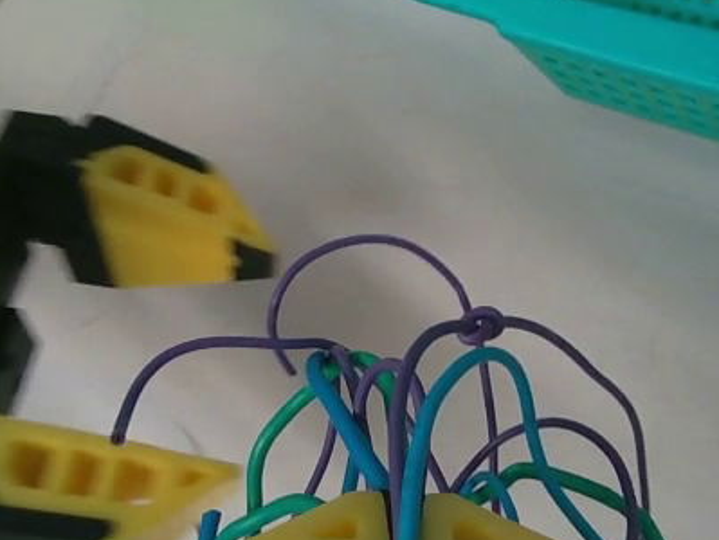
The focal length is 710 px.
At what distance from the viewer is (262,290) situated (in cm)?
34.9

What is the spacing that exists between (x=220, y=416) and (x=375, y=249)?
0.11 metres

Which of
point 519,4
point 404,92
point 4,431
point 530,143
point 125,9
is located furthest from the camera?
point 125,9

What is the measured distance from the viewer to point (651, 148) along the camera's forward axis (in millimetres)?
282

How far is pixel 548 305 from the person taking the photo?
27.8cm

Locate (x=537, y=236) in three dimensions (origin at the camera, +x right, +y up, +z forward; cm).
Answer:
(7.4, 1.4, 29.1)

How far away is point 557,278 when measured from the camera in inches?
11.02

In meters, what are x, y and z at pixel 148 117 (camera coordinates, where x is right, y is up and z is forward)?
(-0.129, 0.094, 0.443)

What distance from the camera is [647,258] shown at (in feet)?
0.87

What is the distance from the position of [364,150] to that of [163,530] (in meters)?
0.22

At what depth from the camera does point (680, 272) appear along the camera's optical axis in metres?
0.26

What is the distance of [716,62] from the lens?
0.17 m

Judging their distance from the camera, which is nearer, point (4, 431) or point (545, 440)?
point (4, 431)

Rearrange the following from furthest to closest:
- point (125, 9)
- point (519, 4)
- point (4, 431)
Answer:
point (125, 9) > point (519, 4) > point (4, 431)

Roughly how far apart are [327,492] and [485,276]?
0.364 ft

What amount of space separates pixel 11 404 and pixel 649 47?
0.682ft

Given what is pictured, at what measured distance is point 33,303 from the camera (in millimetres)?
426

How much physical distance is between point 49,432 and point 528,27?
16.4 cm

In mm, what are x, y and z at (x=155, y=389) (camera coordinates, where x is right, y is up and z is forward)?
(-101, -60, 357)

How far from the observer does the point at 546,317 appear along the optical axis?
27.6cm

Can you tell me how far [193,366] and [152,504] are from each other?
7.17 inches

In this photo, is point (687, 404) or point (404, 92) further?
point (404, 92)

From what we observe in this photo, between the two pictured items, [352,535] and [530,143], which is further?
[530,143]
